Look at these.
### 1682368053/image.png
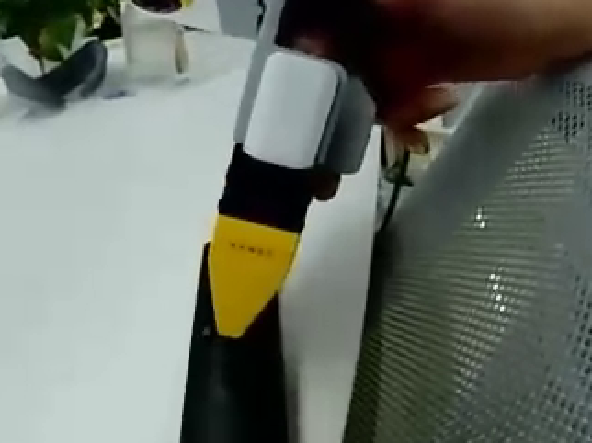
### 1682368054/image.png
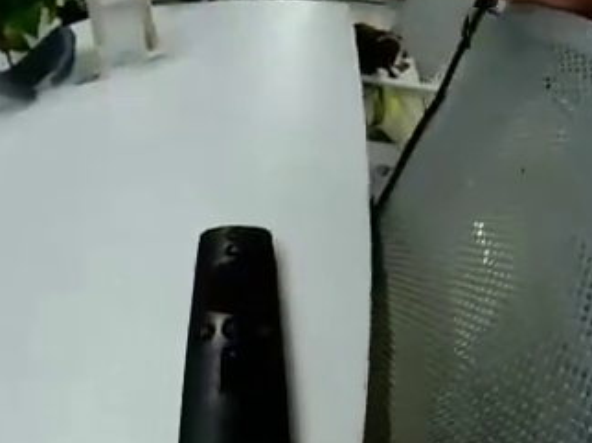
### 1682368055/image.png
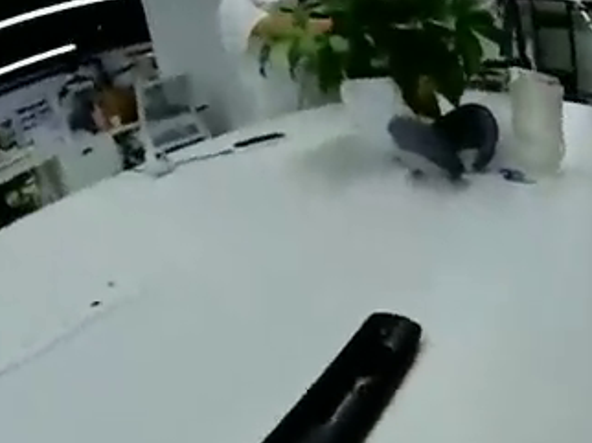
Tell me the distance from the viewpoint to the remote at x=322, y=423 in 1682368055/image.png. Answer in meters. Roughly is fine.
0.18
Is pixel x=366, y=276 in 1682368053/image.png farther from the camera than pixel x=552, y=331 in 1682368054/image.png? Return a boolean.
true
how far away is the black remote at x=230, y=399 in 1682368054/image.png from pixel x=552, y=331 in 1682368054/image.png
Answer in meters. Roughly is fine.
0.11
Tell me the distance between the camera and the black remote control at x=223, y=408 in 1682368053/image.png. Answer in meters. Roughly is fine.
0.12
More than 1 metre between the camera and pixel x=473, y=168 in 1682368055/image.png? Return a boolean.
false
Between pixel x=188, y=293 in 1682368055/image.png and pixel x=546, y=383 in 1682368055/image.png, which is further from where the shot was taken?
pixel x=188, y=293 in 1682368055/image.png
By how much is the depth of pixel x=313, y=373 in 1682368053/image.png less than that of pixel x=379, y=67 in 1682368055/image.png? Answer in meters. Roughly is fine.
0.37
